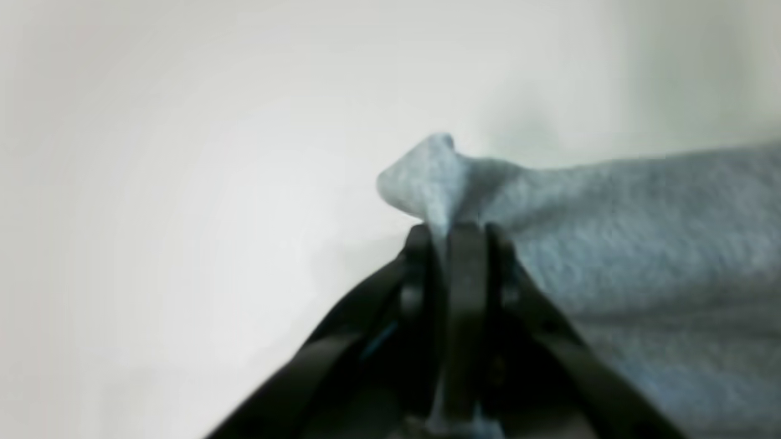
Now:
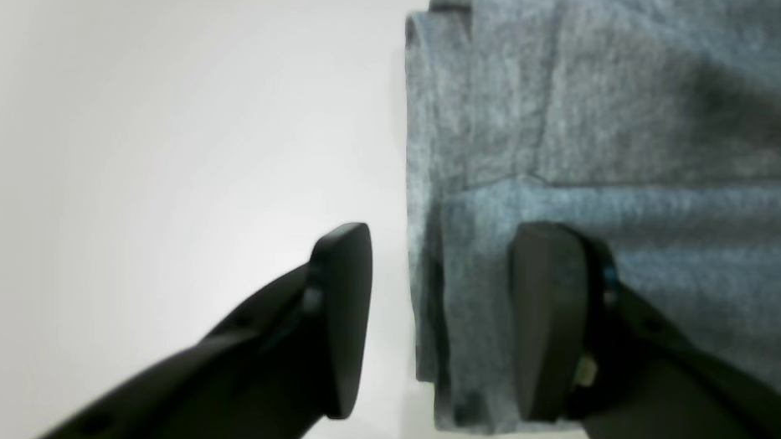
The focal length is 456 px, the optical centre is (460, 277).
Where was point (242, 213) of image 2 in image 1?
out of view
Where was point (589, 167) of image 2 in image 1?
out of view
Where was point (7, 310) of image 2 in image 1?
out of view
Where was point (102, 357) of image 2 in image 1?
out of view
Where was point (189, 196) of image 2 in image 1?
out of view
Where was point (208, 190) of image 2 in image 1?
out of view
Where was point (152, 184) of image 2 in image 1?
out of view
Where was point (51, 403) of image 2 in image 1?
out of view
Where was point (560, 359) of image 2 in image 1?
on the gripper
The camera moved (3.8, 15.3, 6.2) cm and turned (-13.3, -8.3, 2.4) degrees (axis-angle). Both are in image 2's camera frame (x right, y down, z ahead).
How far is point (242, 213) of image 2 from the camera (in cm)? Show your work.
In image 1: out of view, so can't triangulate
Depth ≈ 17.2 cm
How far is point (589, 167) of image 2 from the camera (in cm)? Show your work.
In image 1: out of view, so can't triangulate
Depth ≈ 13.6 cm
